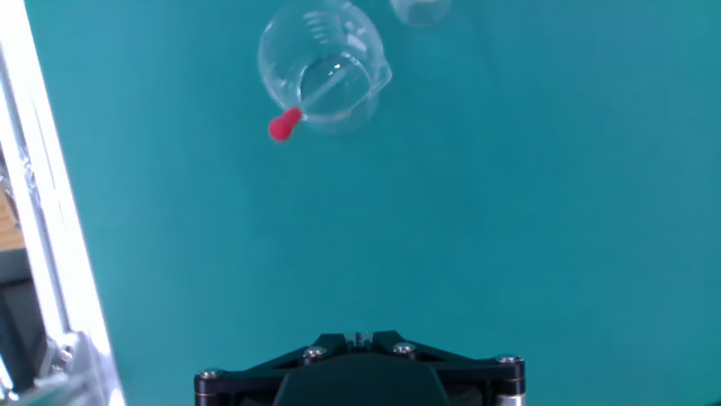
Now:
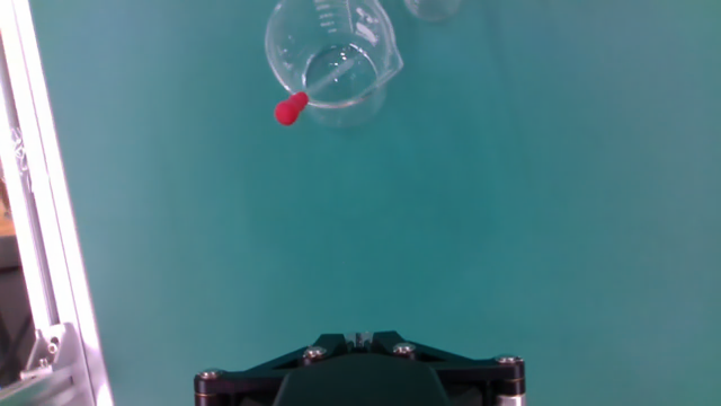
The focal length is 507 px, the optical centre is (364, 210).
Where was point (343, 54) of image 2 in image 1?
[335, 64]
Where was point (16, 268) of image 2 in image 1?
[27, 280]
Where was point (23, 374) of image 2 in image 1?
[37, 382]
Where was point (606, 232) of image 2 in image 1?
[596, 229]
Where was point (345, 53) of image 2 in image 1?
[337, 63]
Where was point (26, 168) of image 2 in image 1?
[34, 183]
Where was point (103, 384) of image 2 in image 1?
[114, 387]
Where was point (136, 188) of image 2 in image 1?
[141, 200]
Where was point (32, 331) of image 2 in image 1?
[44, 339]
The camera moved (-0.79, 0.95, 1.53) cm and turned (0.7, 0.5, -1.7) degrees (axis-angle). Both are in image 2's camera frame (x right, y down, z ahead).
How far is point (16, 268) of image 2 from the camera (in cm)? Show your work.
Same point in image 1: (27, 280)
Lens distortion: small
Corrected for the turn = (27, 280) rotated by (-0.7, -0.5, 1.7) degrees = (18, 277)
Shift in y = 277 - 268 = 9 px, too small to triangulate
Estimated depth: about 58.0 cm
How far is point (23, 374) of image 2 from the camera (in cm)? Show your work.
Same point in image 1: (37, 382)
Lens distortion: small
Corrected for the turn = (37, 382) rotated by (-0.7, -0.5, 1.7) degrees = (24, 380)
Shift in y = 380 - 374 = 6 px, too small to triangulate
Estimated depth: about 41.9 cm
